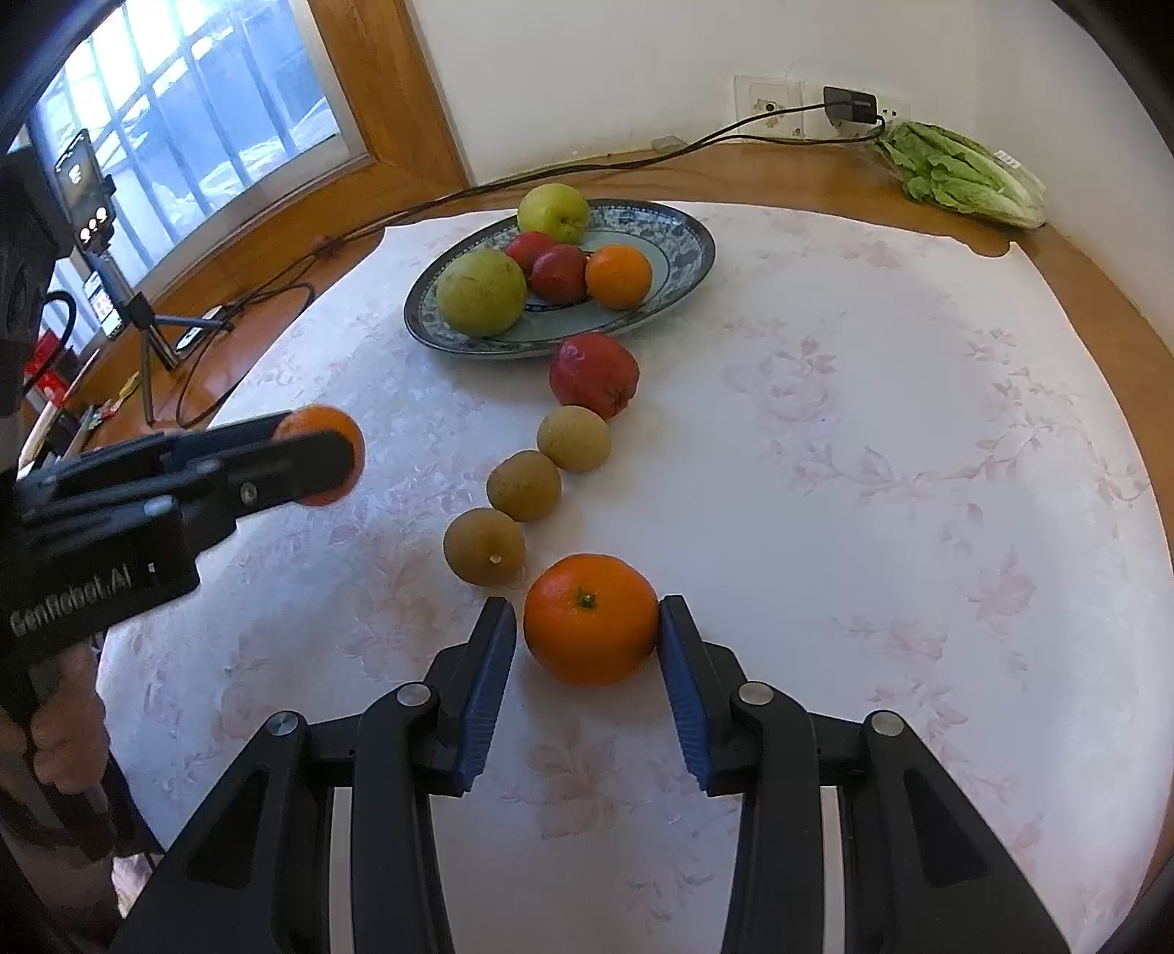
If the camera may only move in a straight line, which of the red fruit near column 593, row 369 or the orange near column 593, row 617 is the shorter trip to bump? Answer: the orange
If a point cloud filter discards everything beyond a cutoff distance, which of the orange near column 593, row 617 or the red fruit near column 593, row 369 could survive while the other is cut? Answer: the orange
